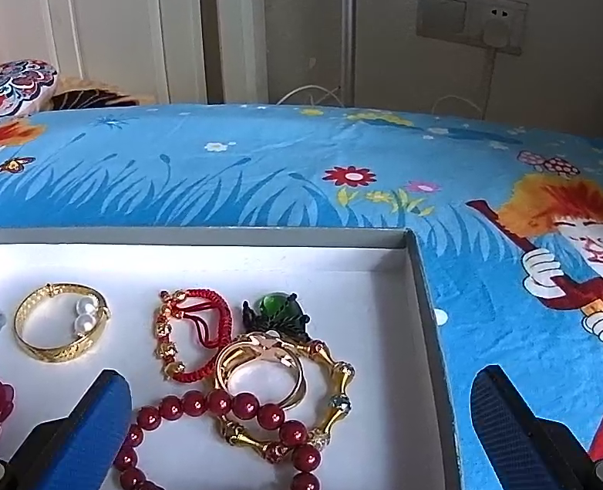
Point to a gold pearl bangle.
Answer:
(61,329)

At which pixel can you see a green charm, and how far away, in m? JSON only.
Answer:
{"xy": [271, 314], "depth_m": 0.246}

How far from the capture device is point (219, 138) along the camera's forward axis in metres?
0.435

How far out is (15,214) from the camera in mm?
347

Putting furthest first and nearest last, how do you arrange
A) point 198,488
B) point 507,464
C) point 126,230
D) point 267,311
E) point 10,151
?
point 10,151
point 126,230
point 267,311
point 198,488
point 507,464

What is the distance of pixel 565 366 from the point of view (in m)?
0.224

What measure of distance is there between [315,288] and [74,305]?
0.145 m

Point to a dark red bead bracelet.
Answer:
(221,458)

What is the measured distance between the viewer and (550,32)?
0.619 metres

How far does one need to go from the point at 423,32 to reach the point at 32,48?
885 millimetres

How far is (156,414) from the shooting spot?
0.650 feet

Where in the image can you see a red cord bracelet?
(194, 331)

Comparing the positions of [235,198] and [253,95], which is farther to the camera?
[253,95]

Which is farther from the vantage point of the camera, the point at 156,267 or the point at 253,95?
the point at 253,95

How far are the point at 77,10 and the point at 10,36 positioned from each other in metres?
0.269

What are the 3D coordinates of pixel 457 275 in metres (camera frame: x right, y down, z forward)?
(0.097, 0.019, 0.284)

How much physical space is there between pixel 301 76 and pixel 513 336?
2.262ft

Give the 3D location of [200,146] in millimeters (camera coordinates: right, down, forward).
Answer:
(-93, -91, 425)

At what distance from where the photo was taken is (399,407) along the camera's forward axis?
8.28 inches

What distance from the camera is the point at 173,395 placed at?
21.7cm

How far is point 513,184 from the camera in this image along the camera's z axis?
36.9 centimetres

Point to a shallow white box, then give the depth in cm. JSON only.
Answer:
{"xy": [428, 346], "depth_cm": 21.4}
